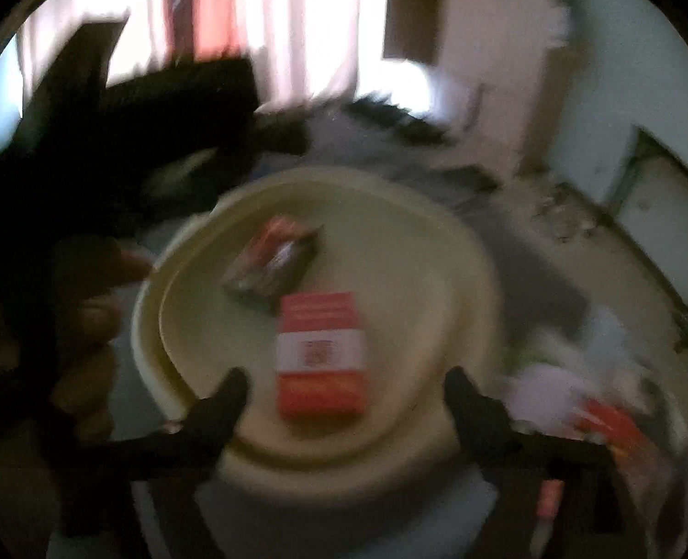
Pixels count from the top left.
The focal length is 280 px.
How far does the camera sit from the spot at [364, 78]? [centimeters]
The camera is 185.2 centimeters from the spot at [364, 78].
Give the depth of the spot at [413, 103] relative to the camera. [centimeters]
Estimated at 189.8 centimeters.
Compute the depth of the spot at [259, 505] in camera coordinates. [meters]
0.163 meters, roughly.
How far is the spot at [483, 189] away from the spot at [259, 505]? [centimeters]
approx 154.8 centimeters
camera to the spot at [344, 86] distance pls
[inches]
72.9 inches.
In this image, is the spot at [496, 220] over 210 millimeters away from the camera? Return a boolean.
true
